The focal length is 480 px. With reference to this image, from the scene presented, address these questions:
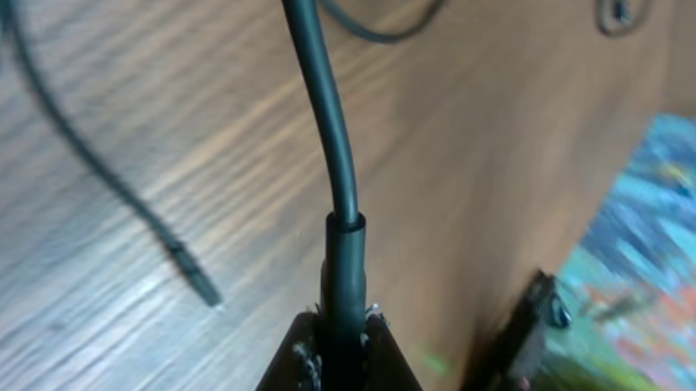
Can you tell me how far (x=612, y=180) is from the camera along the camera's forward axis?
0.643 meters

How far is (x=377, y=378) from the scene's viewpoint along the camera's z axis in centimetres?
7.0

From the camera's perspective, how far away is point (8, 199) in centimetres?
15.2

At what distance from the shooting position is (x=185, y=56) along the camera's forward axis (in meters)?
0.179

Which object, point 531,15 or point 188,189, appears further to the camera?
point 531,15

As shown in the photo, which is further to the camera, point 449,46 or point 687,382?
point 687,382

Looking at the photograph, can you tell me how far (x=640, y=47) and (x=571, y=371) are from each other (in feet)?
4.129

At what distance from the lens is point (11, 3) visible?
0.137m

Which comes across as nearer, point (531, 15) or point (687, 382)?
point (531, 15)

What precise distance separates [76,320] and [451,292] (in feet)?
0.936

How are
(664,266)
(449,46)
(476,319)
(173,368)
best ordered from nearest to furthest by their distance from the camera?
(173,368), (449,46), (476,319), (664,266)

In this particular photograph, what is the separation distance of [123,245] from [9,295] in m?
0.038

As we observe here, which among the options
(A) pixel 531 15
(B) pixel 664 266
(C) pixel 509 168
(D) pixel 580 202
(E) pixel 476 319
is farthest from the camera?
(B) pixel 664 266

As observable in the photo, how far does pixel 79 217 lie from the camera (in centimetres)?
16.9

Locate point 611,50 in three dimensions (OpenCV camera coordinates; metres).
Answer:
(0.283, -0.156, 0.504)

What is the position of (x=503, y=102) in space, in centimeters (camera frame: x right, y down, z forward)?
(12.0, -7.2, 36.7)

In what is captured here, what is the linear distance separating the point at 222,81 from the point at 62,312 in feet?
0.342

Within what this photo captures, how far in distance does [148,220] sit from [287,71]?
0.087 metres

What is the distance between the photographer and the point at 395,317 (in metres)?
0.344

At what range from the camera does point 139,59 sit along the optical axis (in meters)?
0.167

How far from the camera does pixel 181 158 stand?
19.0 centimetres

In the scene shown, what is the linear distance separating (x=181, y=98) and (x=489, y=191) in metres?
0.279

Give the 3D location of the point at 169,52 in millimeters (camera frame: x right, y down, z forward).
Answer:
(-66, -53, 174)
